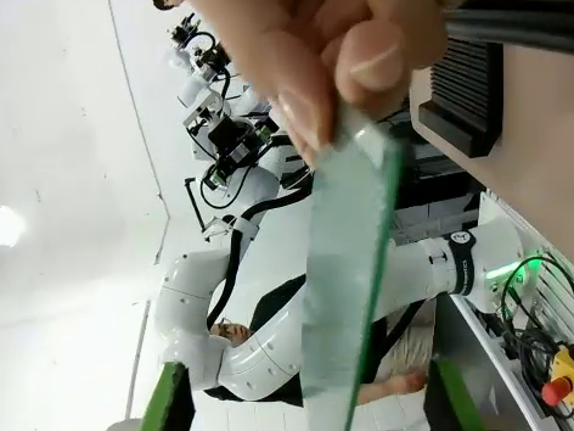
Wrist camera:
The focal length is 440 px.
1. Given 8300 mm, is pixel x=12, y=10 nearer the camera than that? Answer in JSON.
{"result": true}
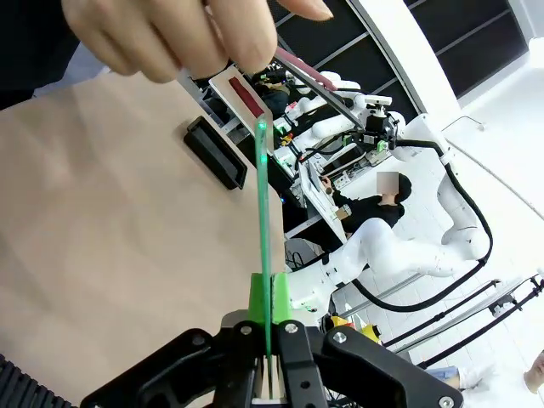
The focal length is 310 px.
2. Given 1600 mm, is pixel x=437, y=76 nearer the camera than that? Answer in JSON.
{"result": false}
